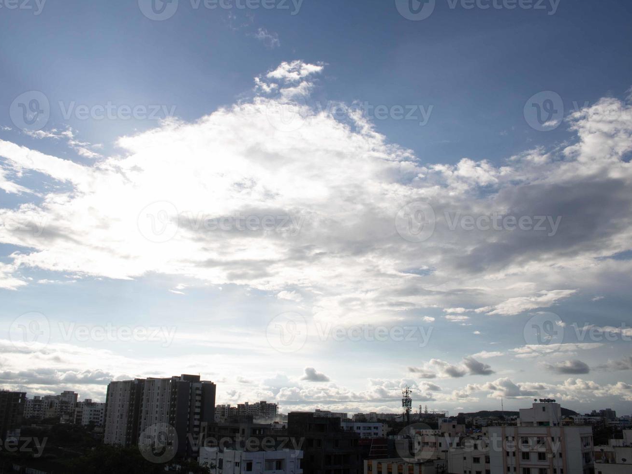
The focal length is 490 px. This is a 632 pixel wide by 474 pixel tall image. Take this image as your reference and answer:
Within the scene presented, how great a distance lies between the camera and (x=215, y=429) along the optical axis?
68.8m

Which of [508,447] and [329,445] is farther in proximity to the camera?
[329,445]

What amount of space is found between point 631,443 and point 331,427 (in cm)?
3953

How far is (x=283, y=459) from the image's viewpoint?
5243 cm

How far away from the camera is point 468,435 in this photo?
224ft

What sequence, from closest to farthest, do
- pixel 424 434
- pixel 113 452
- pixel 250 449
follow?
pixel 113 452 < pixel 250 449 < pixel 424 434

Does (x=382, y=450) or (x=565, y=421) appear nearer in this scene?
(x=565, y=421)

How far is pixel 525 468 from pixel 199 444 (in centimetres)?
4432

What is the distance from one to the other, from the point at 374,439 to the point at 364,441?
5.74ft

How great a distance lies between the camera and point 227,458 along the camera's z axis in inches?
2004

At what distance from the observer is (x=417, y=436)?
71.6 metres

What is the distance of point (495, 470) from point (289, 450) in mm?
21538

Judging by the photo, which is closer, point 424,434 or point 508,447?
point 508,447

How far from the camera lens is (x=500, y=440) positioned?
1951 inches

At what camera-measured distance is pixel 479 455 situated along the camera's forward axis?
52.2 m

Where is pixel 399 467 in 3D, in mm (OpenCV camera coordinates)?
(8934, 24748, 52038)

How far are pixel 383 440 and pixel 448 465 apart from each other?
24068mm

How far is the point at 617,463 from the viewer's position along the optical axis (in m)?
43.9

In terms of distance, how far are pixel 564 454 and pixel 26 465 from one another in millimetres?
76634

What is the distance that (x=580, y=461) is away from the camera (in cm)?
4435

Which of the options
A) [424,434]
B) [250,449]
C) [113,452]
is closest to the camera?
[113,452]

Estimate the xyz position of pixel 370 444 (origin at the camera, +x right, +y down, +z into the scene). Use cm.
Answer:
(834, 3184, 7444)

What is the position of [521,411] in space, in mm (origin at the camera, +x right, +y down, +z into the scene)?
(22023, 18826, 52125)
